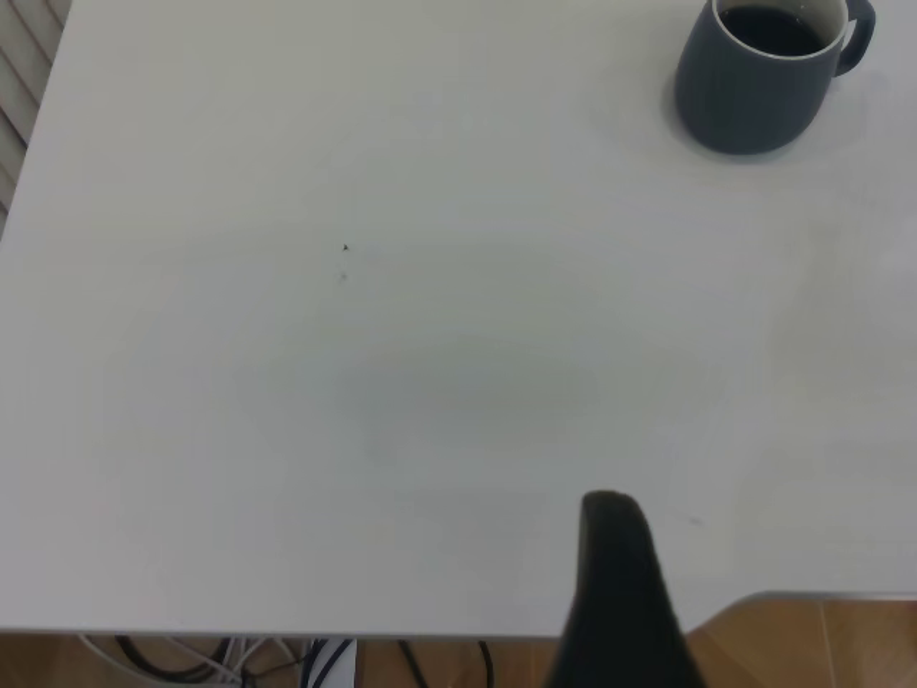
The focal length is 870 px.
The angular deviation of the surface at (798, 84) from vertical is 3 degrees.
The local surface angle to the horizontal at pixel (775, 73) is 88 degrees.
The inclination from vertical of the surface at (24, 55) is 17 degrees.
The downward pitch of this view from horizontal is 64 degrees.
